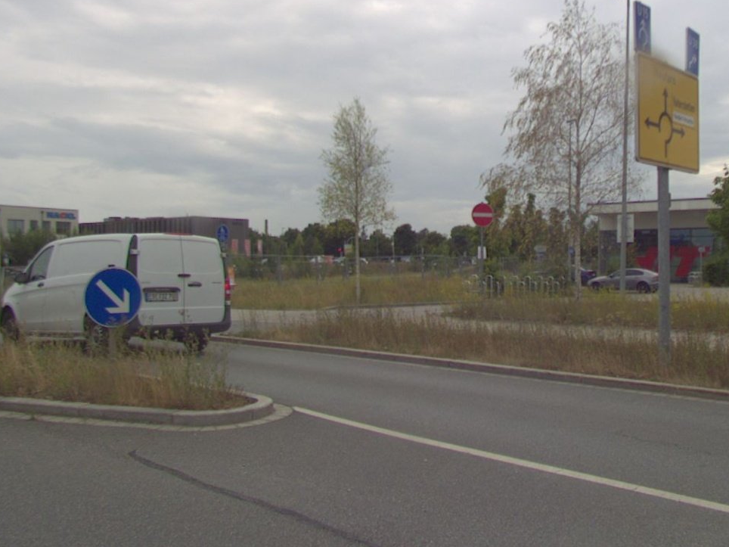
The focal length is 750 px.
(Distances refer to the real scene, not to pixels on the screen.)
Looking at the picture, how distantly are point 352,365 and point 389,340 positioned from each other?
7.51ft

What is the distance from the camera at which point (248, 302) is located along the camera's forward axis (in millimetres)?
12194

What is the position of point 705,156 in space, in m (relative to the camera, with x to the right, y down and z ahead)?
(4.69, -1.57, 9.90)

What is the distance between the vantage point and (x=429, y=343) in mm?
13094

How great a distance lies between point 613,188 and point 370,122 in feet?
32.2

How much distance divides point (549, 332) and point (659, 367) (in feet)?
10.2

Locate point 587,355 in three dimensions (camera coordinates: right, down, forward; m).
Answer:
(3.17, 1.13, 10.41)

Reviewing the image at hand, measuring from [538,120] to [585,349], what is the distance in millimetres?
10696

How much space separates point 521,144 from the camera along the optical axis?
1786 cm

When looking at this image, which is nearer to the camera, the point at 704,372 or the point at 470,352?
the point at 704,372

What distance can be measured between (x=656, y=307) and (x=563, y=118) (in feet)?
20.2

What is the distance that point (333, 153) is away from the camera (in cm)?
2566

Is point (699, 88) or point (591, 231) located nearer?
point (699, 88)

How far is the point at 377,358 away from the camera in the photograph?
11.8 meters

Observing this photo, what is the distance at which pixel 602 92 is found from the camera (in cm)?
1816

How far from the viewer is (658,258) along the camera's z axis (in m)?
57.5

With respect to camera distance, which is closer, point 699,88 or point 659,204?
point 699,88

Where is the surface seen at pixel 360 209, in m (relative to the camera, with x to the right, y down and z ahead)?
(-0.08, -2.07, 25.40)

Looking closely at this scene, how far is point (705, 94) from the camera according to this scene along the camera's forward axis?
9.90 m

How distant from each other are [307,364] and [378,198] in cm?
1494

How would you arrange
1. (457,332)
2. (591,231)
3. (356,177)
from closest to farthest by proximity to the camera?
1. (457,332)
2. (591,231)
3. (356,177)

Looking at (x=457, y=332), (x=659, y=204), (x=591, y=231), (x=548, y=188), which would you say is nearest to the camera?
(x=457, y=332)

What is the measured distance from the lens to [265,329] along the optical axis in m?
15.3
